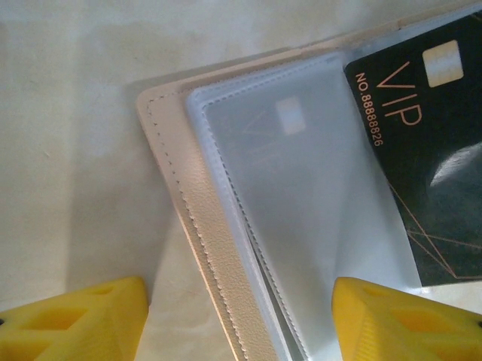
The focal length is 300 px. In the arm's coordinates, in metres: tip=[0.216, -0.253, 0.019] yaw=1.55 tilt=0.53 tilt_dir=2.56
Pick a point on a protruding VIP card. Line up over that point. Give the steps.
Protruding VIP card: pixel (429, 165)
Spot straight below the gripper: (233, 284)
Offset right in the image ≈ 0.061 m
Offset up in the image ≈ 0.041 m
Image right, in the arm's axes = (cos(yaw), sin(yaw)) = (cos(1.55), sin(1.55)) = (0.021, 1.000)
Image up, in the arm's axes = (-sin(yaw), cos(yaw)) = (-1.000, 0.021)
Move = offset right × image right + offset up × image up = 0.061 × (0.021, 1.000) + 0.041 × (-1.000, 0.021) = (-0.040, 0.062) m
Goal = tip + move = (0.216, -0.253) + (-0.040, 0.062) = (0.176, -0.191) m
Distance to move = √((-0.040)² + 0.062²) = 0.074 m
Lined up before the move (within 0.02 m)? 0.074 ≥ 0.02, so no
